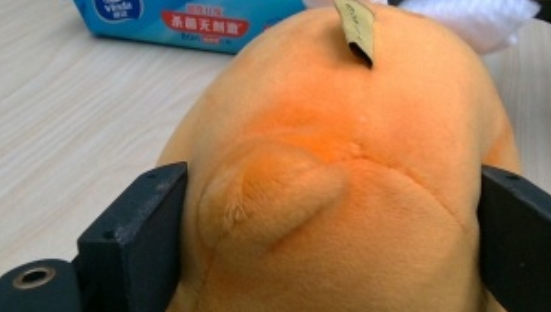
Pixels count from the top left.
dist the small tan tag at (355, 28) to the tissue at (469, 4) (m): 0.082
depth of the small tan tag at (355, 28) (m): 0.078
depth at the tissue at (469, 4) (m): 0.136
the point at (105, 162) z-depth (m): 0.213
